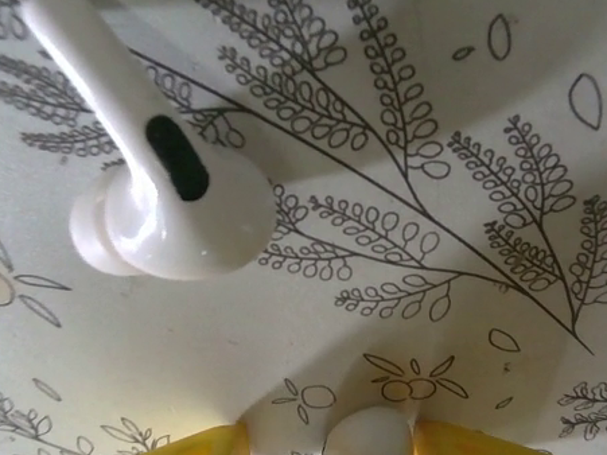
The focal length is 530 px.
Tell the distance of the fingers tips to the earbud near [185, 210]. 6.1 centimeters
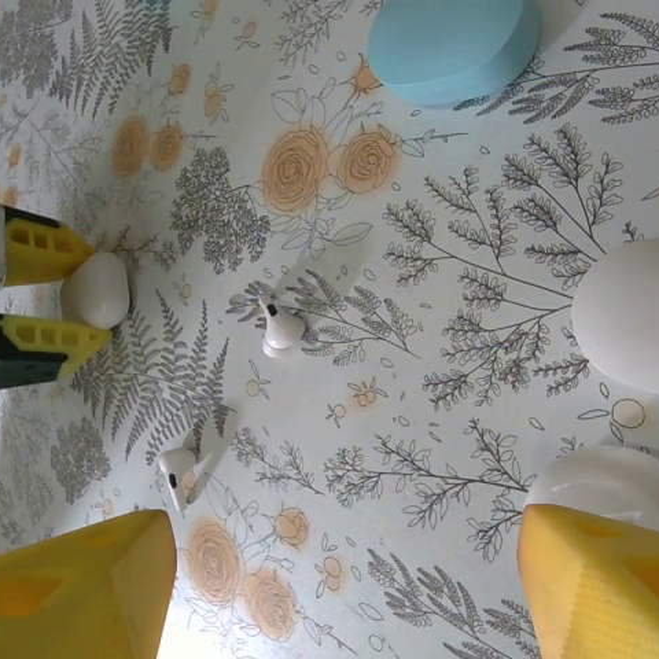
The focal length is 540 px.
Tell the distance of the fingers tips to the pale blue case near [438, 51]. 15.9 centimeters
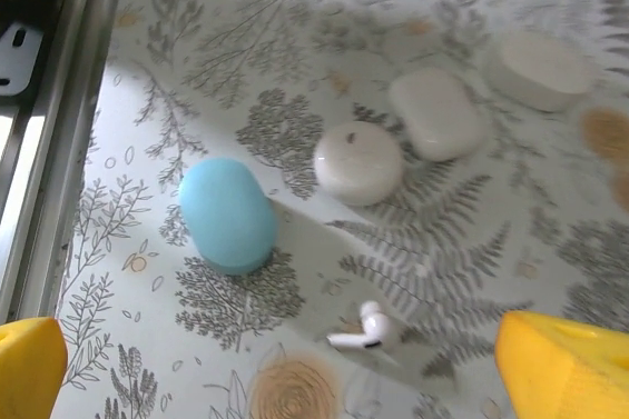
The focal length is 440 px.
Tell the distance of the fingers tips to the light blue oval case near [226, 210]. 11.7 centimeters
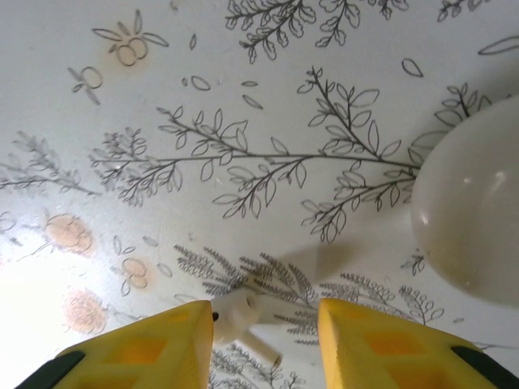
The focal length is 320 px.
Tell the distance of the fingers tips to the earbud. 1.0 centimeters
